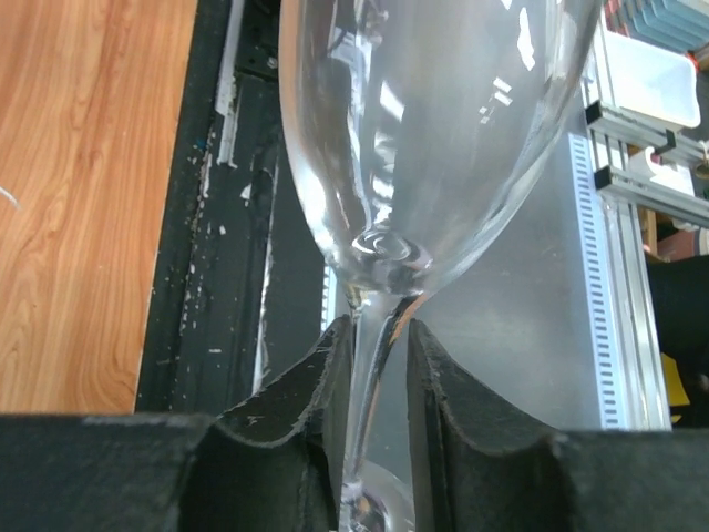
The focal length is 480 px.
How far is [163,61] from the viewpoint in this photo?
450 millimetres

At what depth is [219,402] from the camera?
0.386 meters

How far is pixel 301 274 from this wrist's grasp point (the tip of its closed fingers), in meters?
0.298

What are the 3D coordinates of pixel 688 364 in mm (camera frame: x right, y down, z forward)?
(645, 189, 878)

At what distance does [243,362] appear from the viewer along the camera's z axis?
15.82 inches

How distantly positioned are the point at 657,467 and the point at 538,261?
22.80 inches

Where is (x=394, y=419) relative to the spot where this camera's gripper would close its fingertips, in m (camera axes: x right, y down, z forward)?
(0.030, 0.122, 0.289)

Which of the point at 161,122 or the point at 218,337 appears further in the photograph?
the point at 161,122

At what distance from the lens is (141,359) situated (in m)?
0.375

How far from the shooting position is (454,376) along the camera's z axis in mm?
95

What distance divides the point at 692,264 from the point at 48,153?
3.153 ft

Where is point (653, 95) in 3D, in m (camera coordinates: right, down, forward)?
(0.969, -0.553, 1.490)

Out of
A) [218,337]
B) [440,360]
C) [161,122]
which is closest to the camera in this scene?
[440,360]

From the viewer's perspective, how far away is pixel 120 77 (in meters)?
0.430

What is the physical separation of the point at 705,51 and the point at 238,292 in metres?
3.365

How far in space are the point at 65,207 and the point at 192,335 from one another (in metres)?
0.138

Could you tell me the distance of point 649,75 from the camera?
1517 mm

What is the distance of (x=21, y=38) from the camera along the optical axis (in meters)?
0.407

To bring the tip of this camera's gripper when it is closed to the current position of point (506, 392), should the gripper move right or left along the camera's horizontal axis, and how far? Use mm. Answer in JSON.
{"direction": "right", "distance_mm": 155}

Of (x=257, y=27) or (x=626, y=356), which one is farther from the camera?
(x=626, y=356)

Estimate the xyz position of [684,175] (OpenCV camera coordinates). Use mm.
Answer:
(540, -148, 748)

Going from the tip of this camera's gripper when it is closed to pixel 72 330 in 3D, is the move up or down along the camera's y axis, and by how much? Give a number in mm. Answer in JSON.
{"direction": "down", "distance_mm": 29}

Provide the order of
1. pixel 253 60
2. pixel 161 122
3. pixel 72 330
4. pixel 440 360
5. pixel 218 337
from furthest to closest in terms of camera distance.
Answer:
pixel 253 60 > pixel 161 122 > pixel 218 337 > pixel 72 330 > pixel 440 360

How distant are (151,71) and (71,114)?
8.0 cm

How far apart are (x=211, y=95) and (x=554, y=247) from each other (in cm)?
43.0

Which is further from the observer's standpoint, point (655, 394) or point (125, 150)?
point (655, 394)

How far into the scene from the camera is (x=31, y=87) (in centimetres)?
39.9
